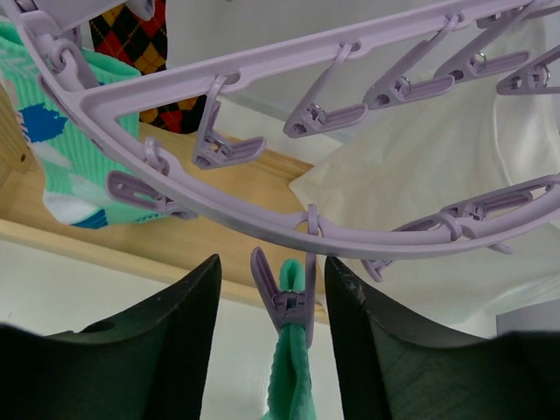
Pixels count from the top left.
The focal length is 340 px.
Distance of the surface at (473, 260) from the lens? Use a full sentence.
Answer: From where the picture was taken, the surface at (473, 260) is about 28.9 cm away.
the depth at the surface at (412, 348)? Use a full sentence.
Answer: The surface at (412, 348) lies at roughly 5.3 cm from the camera.
the surface at (90, 202) further from lens than the surface at (137, 386)
Answer yes or no.
Answer: yes
Which one's further back, the surface at (64, 67) or the surface at (402, 153)? Use a full sentence.
Answer: Ranking the surface at (64, 67) and the surface at (402, 153) by depth, the farther comes out as the surface at (402, 153).
